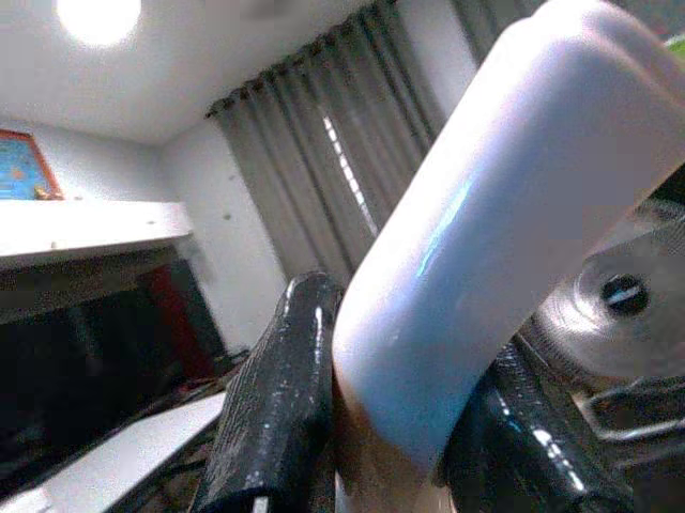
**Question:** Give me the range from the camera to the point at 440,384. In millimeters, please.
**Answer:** 61 millimeters or so.

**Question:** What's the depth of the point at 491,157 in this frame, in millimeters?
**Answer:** About 56 millimeters.

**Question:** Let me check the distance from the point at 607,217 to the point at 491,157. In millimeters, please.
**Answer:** 20 millimeters

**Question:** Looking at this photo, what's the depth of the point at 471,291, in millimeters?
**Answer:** It's about 57 millimeters away.

